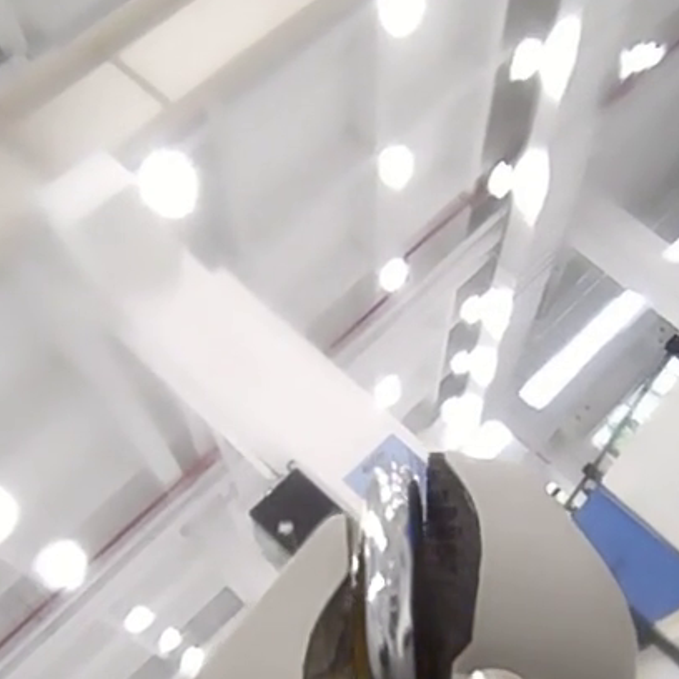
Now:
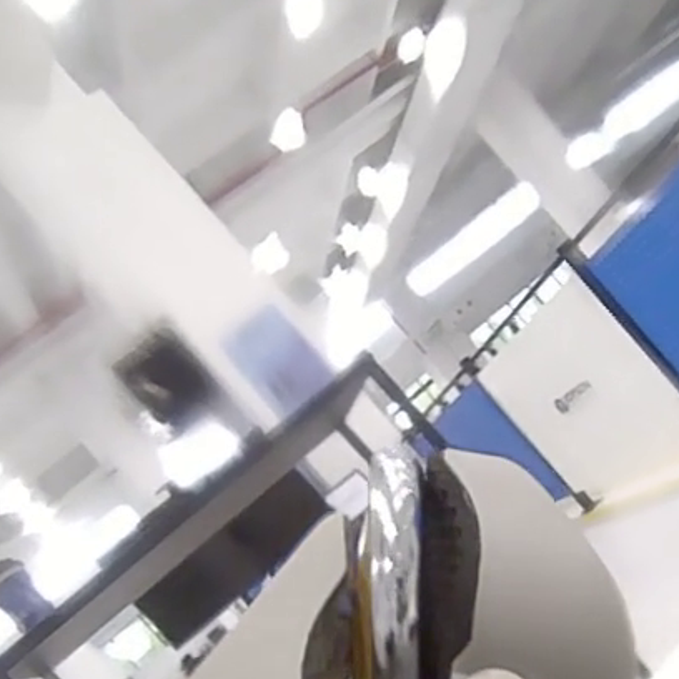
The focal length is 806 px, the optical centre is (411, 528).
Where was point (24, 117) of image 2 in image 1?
[158, 301]
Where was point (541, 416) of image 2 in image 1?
[673, 513]
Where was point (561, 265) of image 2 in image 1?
[672, 359]
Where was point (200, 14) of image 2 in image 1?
[303, 187]
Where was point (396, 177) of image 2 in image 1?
[500, 300]
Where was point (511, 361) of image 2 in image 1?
[635, 460]
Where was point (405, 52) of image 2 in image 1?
[495, 188]
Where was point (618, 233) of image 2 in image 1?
out of view
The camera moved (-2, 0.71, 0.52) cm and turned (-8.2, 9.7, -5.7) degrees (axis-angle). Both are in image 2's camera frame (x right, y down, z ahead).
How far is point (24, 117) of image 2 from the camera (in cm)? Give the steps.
Match in image 1: (158, 301)
Lens distortion: too large to triangulate
Estimated depth ≈ 292.3 cm
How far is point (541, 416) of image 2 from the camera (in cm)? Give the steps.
Match in image 1: (673, 513)
Lens distortion: small
Corrected for the turn = (673, 513) rotated by (8.2, -9.7, 5.7) degrees = (536, 418)
Shift in x = 536 - 541 = -5 px, too small to triangulate
Estimated depth ≈ 422.0 cm
